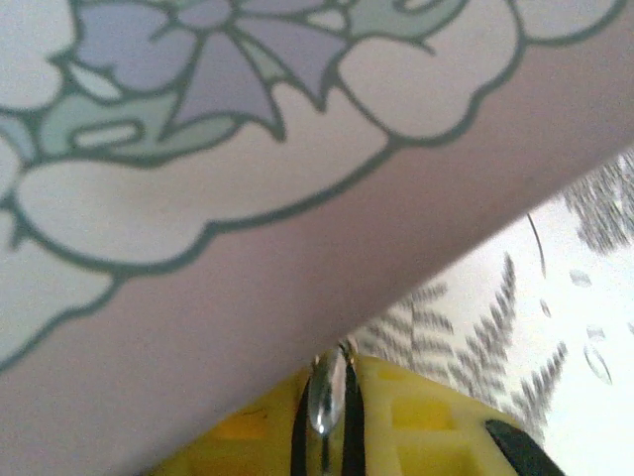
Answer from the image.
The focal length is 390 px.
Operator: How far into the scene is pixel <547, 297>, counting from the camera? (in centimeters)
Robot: About 10.9 centimeters
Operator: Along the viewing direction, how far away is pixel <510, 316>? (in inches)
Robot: About 4.2 inches
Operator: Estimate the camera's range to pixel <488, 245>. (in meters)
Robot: About 0.110 meters
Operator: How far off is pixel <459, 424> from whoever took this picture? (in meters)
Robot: About 0.062 meters
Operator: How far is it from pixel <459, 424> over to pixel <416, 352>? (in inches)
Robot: About 1.5 inches
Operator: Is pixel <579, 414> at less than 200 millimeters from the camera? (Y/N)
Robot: Y
